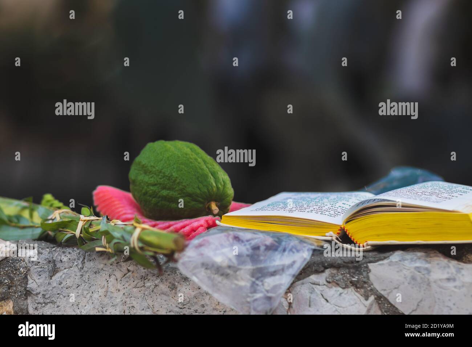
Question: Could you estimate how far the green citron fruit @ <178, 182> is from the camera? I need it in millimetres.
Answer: roughly 614mm

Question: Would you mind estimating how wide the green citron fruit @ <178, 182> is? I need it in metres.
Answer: roughly 0.088m

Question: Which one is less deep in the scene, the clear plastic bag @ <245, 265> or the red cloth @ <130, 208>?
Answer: the clear plastic bag

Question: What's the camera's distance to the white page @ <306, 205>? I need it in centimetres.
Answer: roughly 59.1cm

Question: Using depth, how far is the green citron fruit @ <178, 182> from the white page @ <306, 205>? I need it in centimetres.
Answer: roughly 13.9cm

